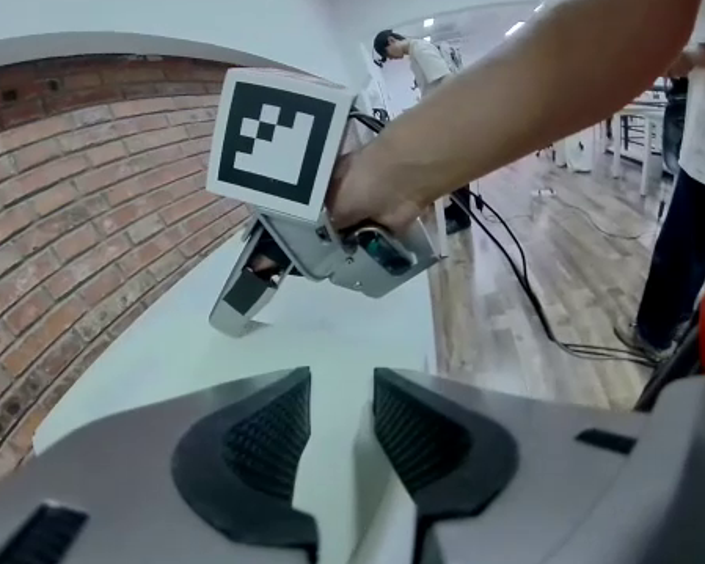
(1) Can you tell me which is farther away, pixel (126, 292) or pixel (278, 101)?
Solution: pixel (126, 292)
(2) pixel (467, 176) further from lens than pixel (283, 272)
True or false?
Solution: false
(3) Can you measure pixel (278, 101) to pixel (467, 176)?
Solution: approximately 0.117 m
